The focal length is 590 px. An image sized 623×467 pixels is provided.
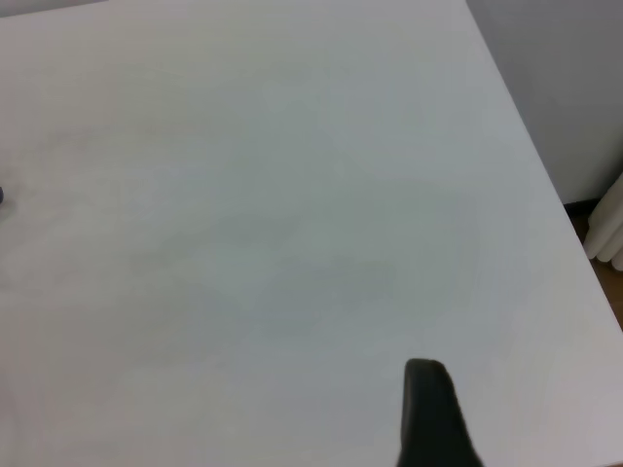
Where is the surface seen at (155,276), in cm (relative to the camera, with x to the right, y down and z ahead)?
(-13.2, 3.4, 52.0)

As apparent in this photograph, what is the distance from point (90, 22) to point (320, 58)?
0.27 meters

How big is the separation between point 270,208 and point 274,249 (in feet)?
0.14

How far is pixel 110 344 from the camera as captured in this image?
491 millimetres

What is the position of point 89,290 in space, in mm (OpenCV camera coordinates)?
(-187, 45, 514)

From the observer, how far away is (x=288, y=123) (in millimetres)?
604

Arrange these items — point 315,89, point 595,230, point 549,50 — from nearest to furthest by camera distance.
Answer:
point 315,89 < point 549,50 < point 595,230

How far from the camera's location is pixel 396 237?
0.54 m

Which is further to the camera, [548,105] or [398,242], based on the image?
[548,105]

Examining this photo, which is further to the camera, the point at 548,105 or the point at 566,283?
the point at 548,105

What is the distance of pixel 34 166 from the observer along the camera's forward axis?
578mm

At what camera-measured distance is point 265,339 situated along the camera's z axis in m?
0.49

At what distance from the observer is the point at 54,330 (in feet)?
1.63

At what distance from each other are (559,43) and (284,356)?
0.82 meters

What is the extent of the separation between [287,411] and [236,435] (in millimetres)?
43

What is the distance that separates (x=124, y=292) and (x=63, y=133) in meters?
0.19

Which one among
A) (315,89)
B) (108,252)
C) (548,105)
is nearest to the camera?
(108,252)

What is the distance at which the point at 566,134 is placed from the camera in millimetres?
1270

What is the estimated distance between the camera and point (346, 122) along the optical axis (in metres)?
0.60

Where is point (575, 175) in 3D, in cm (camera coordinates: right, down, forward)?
(64.6, -15.1, 143.3)

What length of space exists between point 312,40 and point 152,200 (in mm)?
261

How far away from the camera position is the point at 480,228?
54.4 centimetres
